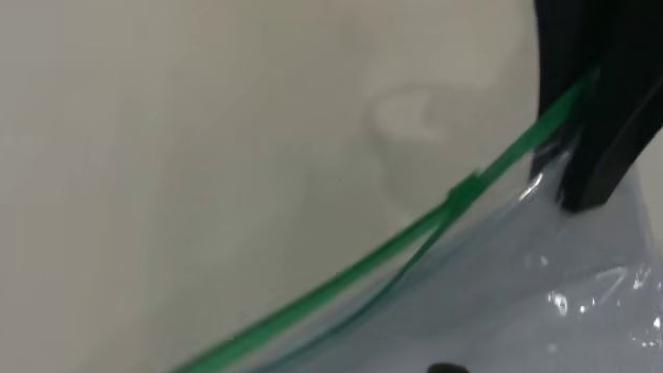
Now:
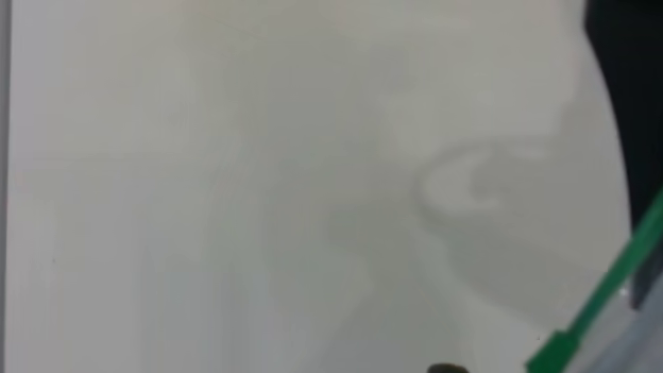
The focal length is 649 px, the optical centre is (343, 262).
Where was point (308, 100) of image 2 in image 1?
[280, 18]
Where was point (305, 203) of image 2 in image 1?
[262, 110]
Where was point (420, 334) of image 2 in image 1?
[342, 238]
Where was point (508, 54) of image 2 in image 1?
[462, 15]
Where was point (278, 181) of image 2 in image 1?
[241, 85]
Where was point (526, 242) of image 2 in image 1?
[445, 178]
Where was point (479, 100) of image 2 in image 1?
[430, 50]
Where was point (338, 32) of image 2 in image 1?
out of view
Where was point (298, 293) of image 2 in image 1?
[242, 187]
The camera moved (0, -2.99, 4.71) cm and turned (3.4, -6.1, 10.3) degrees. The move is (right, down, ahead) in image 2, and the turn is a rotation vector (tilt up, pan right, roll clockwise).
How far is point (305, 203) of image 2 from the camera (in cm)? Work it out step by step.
In image 1: (262, 110)
Lens distortion: small
Corrected for the turn = (262, 110) rotated by (-3.4, 6.1, -10.3) degrees = (310, 162)
Shift in y = 162 - 203 = -41 px
Pixels from centre = 162 - 262 = -100 px
Depth = (focal length * move down - pixels from centre * move ahead) / shift = (649 * (-2.99) - (-100) * 4.71) / (-41) = (-1940.51 - (-471)) / (-41) = -1469.51 / (-41) = 35.8 cm
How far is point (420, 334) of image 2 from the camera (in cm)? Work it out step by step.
In image 1: (342, 238)
Lens distortion: small
Corrected for the turn = (342, 238) rotated by (-3.4, 6.1, -10.3) degrees = (410, 271)
Shift in y = 271 - 334 = -63 px
Pixels from centre = 271 - 262 = 9 px
Depth = (focal length * move down - pixels from centre * move ahead) / shift = (649 * (-2.99) - 9 * 4.71) / (-63) = (-1940.51 - 42.39) / (-63) = -1982.9 / (-63) = 31.5 cm
